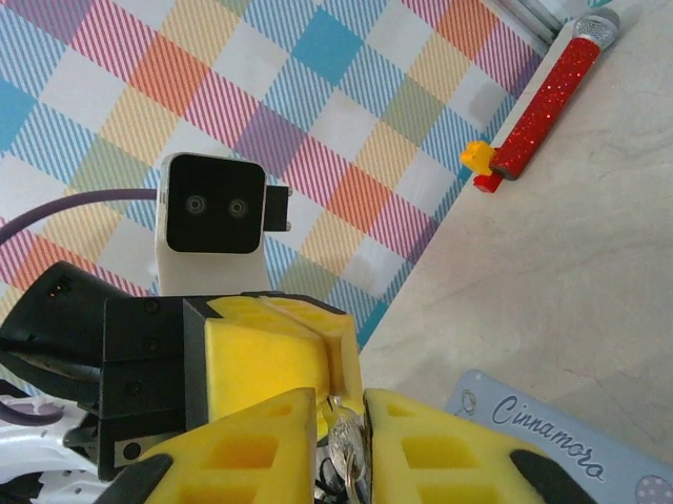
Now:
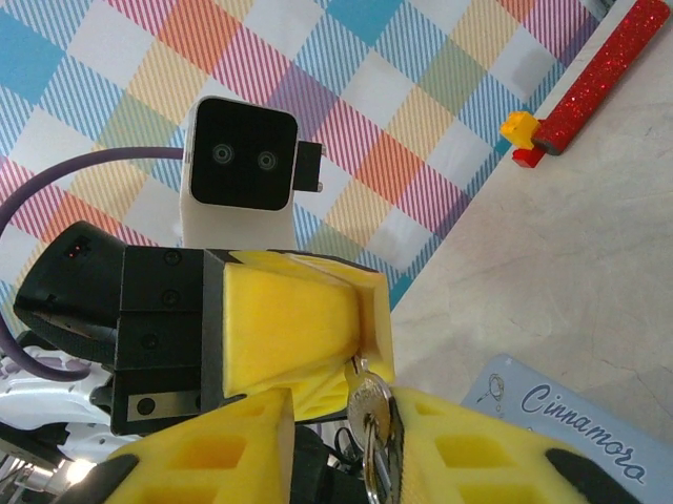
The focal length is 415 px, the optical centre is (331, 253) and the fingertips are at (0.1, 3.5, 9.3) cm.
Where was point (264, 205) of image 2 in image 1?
[236, 249]
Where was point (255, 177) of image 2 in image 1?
[226, 225]
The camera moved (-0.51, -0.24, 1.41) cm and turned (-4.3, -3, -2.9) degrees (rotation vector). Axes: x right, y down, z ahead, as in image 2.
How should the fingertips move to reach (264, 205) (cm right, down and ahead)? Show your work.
In image 1: (236, 249)
Lens distortion: small
Corrected for the turn = (236, 249) rotated by (4.3, 3, 2.9) degrees = (259, 214)
Shift in y = 214 - 205 = 9 px, too small to triangulate
Depth: about 17.7 cm
Right of the camera = (x - centre x) * depth / focal length = (264 - 331) * 17.7 / 415 = -2.9 cm
Down from the camera = (y - centre y) * depth / focal length = (205 - 253) * 17.7 / 415 = -2.0 cm
From the fingertips = (right, down, depth) - fingertips = (-2.9, -2.0, 17.7) - (0.1, 3.5, 9.3) = (-3.0, -5.5, 8.4) cm
Would closing now pinch that exact spot? no
